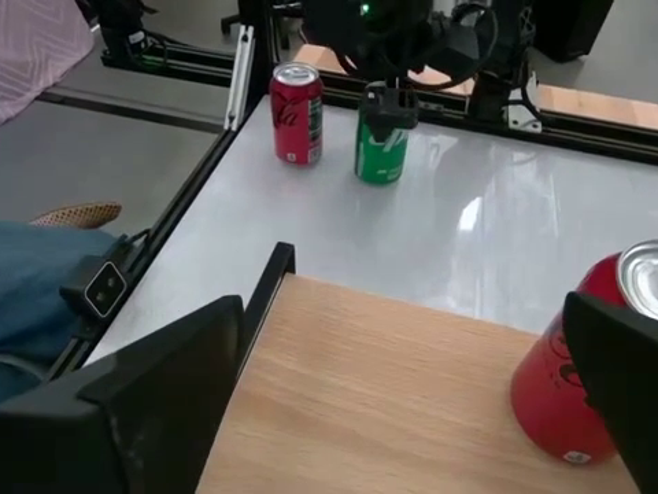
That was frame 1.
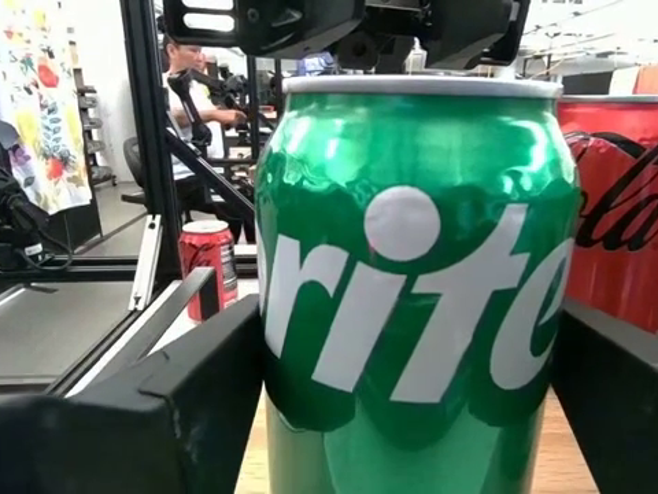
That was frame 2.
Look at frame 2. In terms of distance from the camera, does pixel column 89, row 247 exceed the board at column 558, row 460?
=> Yes
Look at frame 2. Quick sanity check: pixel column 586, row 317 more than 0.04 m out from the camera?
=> Yes
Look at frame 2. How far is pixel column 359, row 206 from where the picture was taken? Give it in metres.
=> 0.068 m
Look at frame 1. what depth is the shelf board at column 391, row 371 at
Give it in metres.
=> 0.268 m
